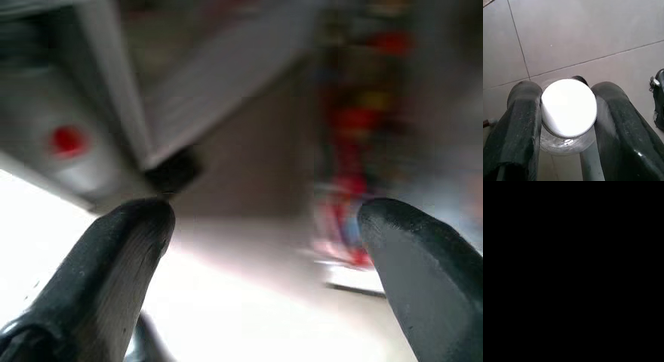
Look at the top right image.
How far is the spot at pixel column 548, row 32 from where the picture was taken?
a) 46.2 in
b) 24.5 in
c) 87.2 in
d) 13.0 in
b
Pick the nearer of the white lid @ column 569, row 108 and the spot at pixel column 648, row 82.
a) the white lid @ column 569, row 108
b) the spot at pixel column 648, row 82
a
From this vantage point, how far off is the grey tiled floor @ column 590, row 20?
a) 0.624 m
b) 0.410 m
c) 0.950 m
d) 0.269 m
a
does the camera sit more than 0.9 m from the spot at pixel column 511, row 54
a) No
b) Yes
a
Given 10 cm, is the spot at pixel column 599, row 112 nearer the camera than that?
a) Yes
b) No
a
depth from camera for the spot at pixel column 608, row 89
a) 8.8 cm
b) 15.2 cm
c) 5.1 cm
a
